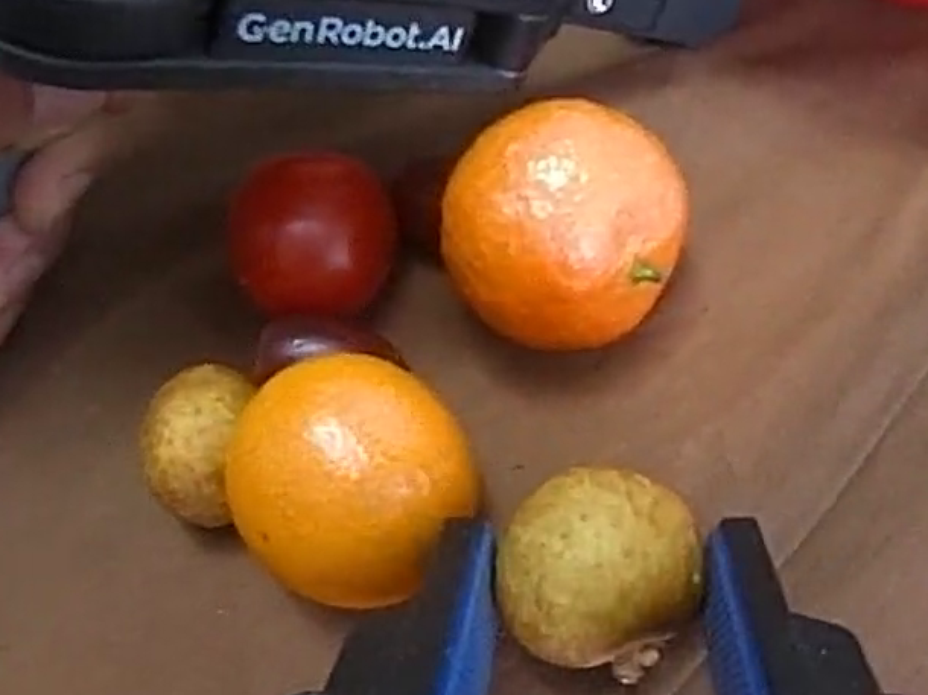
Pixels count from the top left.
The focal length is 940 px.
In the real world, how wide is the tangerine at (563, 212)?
3.7 centimetres
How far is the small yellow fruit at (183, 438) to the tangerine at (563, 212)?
6.9 centimetres
